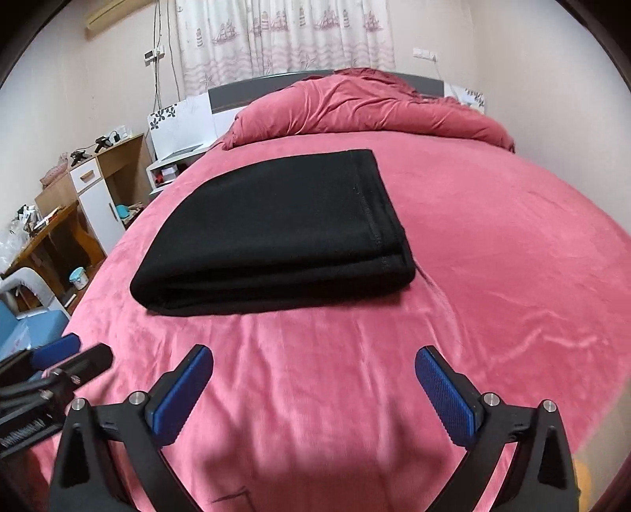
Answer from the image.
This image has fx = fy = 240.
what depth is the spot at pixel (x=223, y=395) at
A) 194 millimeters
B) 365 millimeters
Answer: A
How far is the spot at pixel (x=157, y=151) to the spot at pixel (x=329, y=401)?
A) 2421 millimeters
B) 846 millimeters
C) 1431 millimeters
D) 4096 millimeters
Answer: A
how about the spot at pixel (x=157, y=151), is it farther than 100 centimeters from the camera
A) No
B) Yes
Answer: B
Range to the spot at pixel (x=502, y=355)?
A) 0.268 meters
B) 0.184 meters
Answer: B
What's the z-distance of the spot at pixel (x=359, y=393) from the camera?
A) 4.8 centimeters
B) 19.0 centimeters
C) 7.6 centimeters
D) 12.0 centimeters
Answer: B
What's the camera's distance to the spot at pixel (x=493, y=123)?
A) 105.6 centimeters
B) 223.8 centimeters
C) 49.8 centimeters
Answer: A
